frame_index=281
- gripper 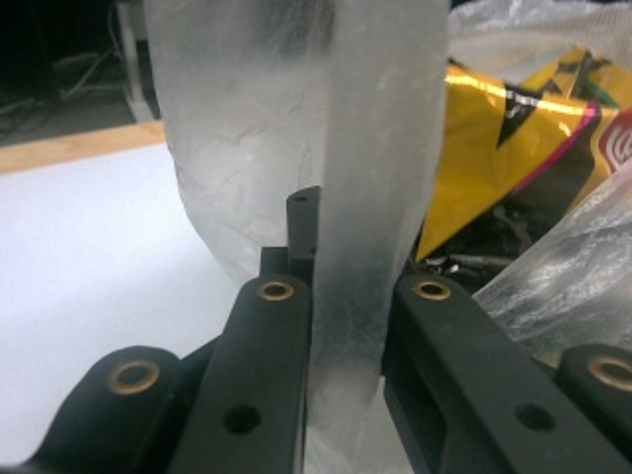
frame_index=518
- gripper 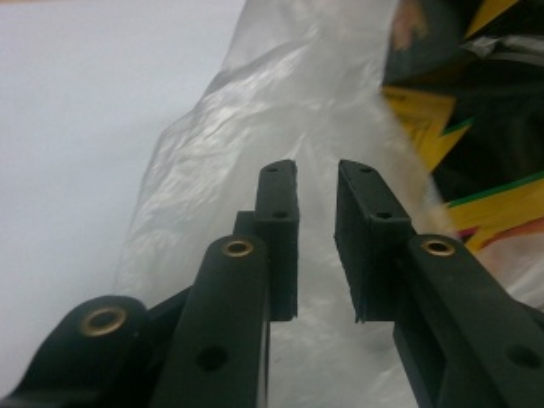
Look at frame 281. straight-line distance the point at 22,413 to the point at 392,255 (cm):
19.9
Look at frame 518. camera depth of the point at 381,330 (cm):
15.7
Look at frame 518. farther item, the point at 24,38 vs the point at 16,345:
point at 24,38
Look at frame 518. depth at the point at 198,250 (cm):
17.7
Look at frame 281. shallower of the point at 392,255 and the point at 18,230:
point at 392,255
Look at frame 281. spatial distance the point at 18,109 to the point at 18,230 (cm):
156.0
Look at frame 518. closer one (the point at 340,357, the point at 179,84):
point at 340,357
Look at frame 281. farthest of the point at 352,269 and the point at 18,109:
point at 18,109
